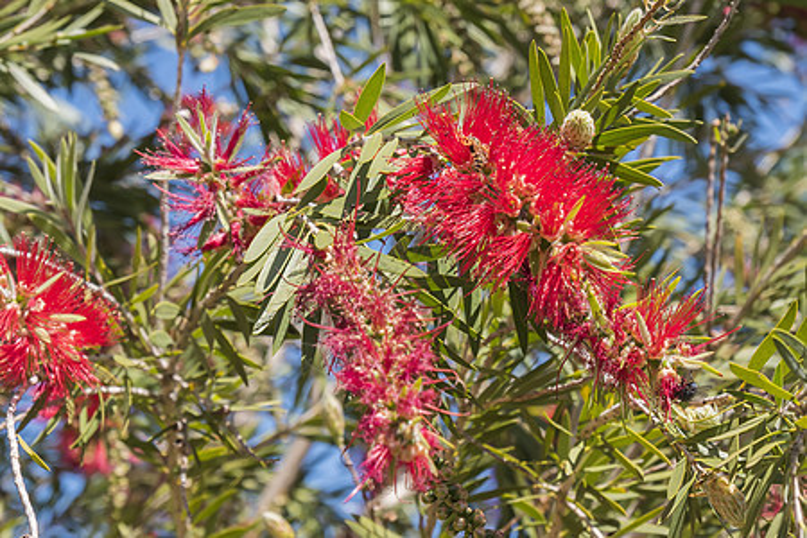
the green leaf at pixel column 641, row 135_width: 6 mm
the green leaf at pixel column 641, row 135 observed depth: 488 mm
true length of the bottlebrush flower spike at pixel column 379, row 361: 87 mm
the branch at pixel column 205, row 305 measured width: 4 mm
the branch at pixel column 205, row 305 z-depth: 535 mm
